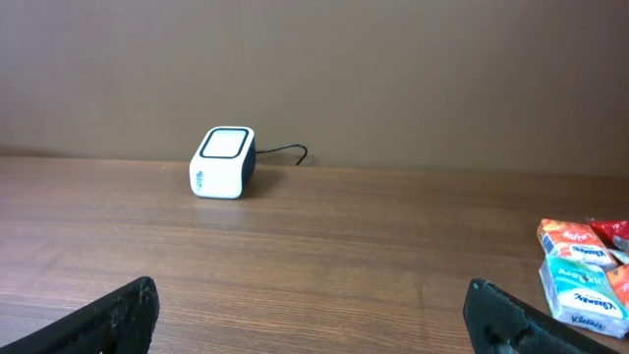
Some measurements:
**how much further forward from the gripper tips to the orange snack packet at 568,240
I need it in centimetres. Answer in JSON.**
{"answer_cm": 23}

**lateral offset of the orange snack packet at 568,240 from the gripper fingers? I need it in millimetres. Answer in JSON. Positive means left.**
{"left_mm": -295}

